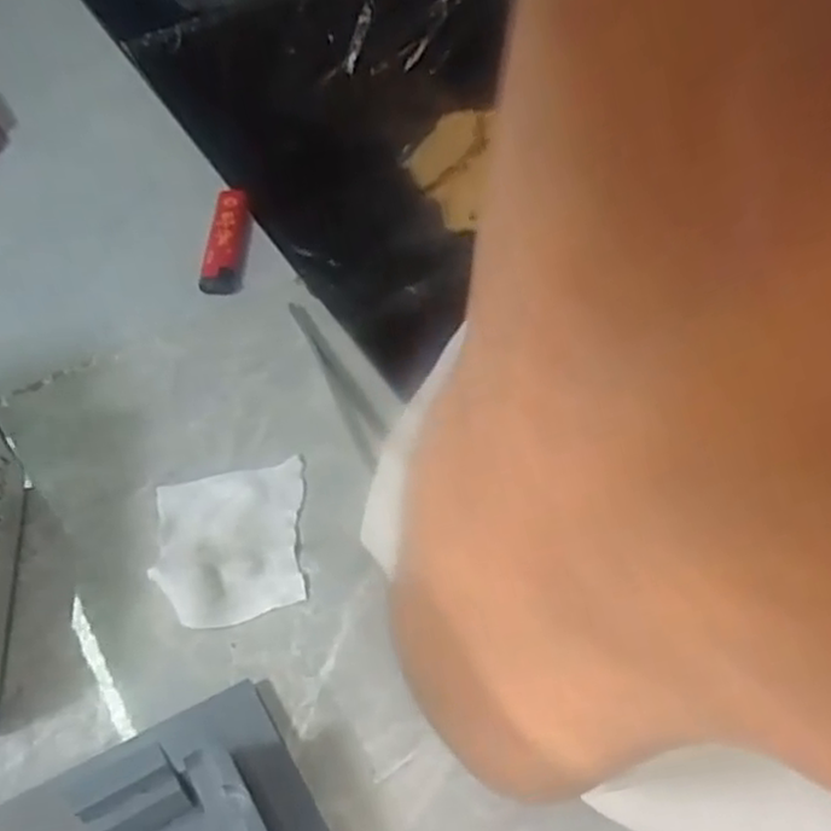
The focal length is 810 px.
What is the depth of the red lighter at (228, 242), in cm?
47.3
